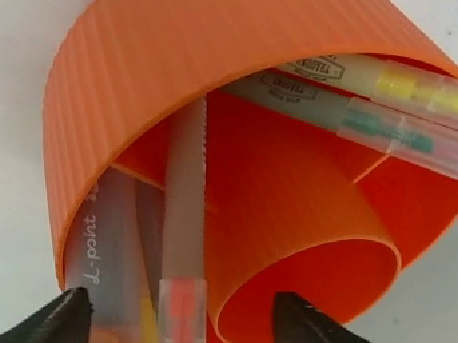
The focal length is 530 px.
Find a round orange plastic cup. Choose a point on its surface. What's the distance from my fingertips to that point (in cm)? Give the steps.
Where the fingertips would meet: at (178, 297), depth ≈ 14.9 cm
Round orange plastic cup: at (321, 218), depth ≈ 14.4 cm
Ahead = object depth - fingertip depth = 14.4 - 14.9 = -0.5 cm
Right of the fingertips ≈ 3.9 cm
Down from the fingertips ≈ -2.2 cm
Straight-line distance = √(ahead² + right² + down²) = √((-0.5)² + 3.9² + (-2.2)²) = 4.5 cm
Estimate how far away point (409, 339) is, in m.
0.47
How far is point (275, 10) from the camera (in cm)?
13.7
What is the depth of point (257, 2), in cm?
14.1
